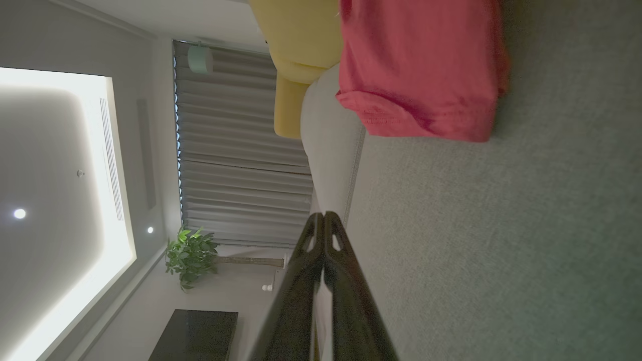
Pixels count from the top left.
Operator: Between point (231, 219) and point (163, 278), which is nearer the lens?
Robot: point (163, 278)
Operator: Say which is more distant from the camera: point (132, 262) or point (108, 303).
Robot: point (132, 262)
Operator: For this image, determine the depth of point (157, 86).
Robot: roughly 3.21 m
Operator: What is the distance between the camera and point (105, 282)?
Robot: roughly 2.70 m
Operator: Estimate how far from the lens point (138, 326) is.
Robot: roughly 2.56 m
